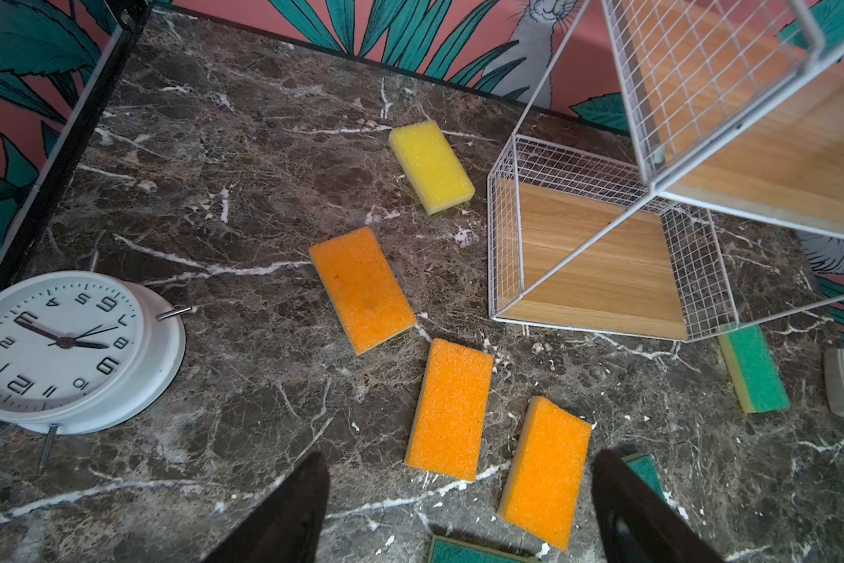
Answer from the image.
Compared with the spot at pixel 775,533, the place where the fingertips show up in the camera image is higher.
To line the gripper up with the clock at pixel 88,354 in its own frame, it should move 273 mm left and 66 mm down.
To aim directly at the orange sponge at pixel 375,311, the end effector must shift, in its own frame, down.
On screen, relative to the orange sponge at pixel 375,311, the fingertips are lower.
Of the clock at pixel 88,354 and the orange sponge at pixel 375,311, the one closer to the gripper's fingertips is the orange sponge.
